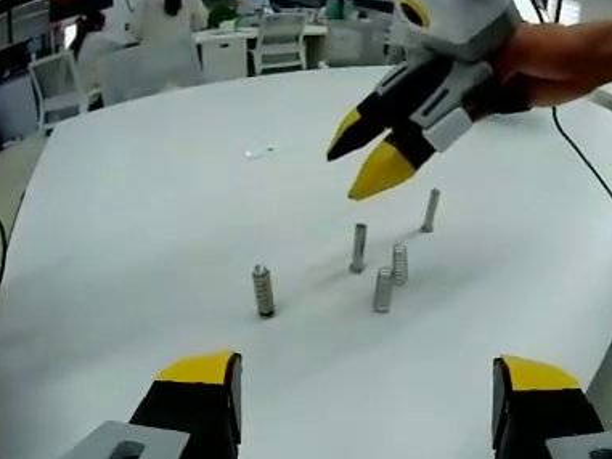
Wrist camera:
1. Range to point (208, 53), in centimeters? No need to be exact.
Point (208, 53) sits about 258 cm away.
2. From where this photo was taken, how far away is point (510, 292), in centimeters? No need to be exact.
Approximately 32 cm.
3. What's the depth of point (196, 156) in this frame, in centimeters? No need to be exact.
The camera is 58 cm from point (196, 156).
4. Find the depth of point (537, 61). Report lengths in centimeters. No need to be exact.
17 cm, roughly.
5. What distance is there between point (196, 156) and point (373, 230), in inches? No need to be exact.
Estimated: 14 in.
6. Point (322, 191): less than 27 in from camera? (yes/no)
Yes
